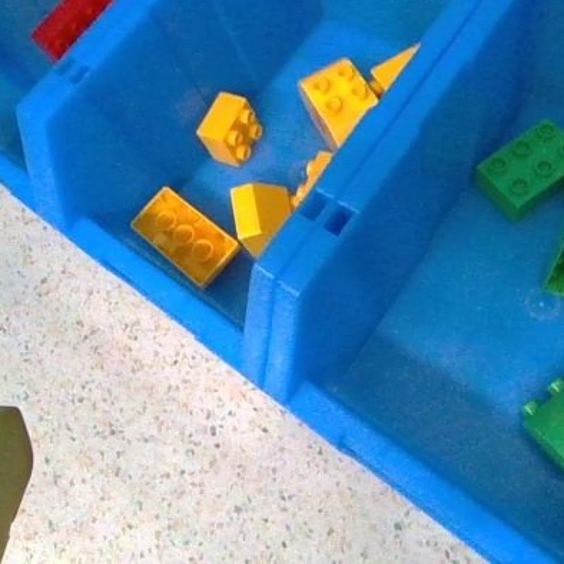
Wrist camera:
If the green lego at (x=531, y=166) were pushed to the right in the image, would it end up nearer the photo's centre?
no
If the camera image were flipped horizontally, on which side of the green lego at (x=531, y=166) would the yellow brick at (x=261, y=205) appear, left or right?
right
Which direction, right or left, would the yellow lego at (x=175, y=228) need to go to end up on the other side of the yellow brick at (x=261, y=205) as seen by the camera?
right
